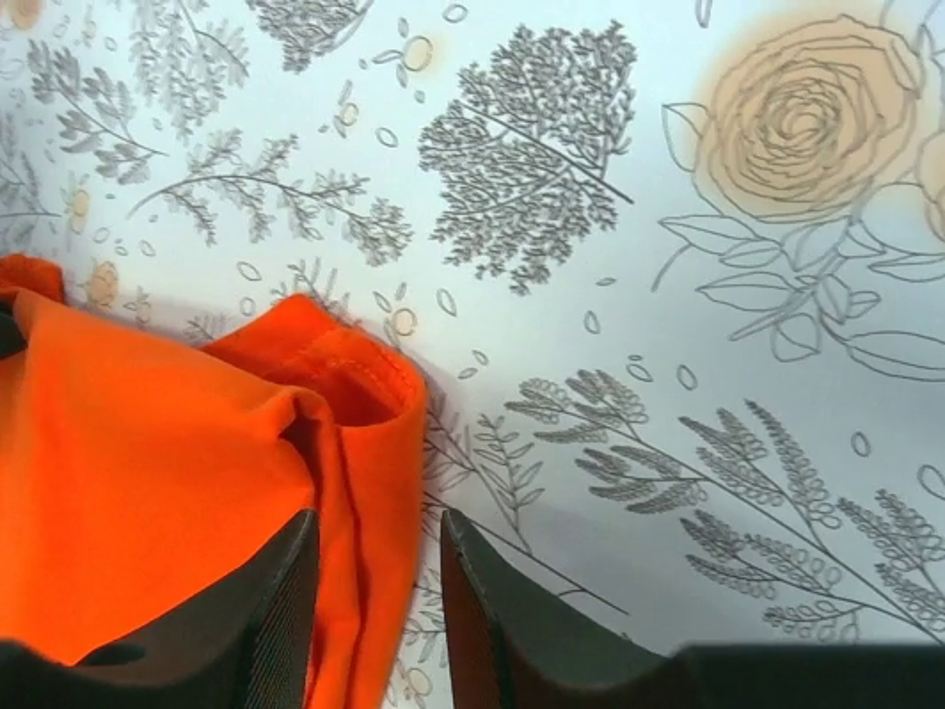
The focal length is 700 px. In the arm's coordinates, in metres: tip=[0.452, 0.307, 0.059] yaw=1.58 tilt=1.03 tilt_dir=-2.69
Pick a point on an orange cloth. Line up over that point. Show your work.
Orange cloth: pixel (112, 466)
Going straight down, the gripper lands at: (470, 509)
Error right in the picture ≈ -0.112 m
Error up in the picture ≈ 0.010 m
Picture right, in the arm's axes = (cos(yaw), sin(yaw)) = (cos(1.58), sin(1.58)) = (-0.009, 1.000)
Picture up, in the arm's axes = (-sin(yaw), cos(yaw)) = (-1.000, -0.009)
Move = error right × picture right + error up × picture up = -0.112 × (-0.009, 1.000) + 0.010 × (-1.000, -0.009) = (-0.009, -0.112) m
New position = tip + move = (0.452, 0.307) + (-0.009, -0.112) = (0.443, 0.195) m
Distance to move = √((-0.009)² + (-0.112)²) = 0.112 m
Lined up before the move (within 0.02 m)? 0.112 ≥ 0.02, so no
